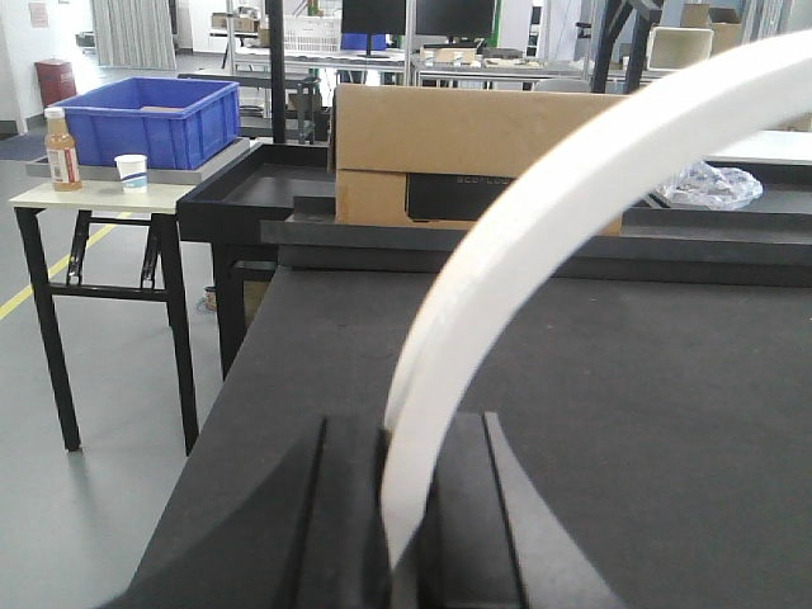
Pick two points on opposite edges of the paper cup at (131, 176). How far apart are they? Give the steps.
True size: about 8.3 cm
Endpoints: (130, 155), (133, 192)
Apparent size = sqrt((133 - 130)^2 + (192 - 155)^2) = 37 px
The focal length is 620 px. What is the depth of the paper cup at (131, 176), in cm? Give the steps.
Distance = focal length * true size / apparent size = 620 * 8.3 / 37 = 139.1 cm
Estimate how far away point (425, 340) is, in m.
0.08
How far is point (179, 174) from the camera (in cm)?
153.3
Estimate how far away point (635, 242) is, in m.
0.98
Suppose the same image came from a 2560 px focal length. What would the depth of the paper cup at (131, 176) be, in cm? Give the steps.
Distance = focal length * true size / apparent size = 2560 * 8.3 / 37 = 574.3 cm
